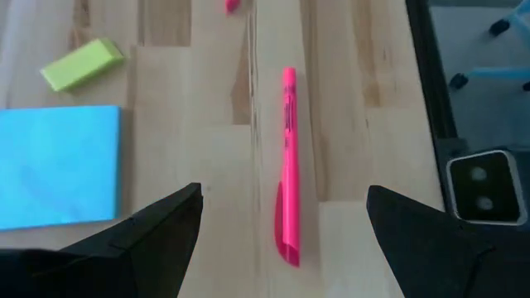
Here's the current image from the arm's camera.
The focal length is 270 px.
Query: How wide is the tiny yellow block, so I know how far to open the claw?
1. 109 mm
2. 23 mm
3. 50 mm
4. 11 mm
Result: 2.
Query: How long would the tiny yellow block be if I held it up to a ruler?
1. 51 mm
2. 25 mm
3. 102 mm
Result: 1.
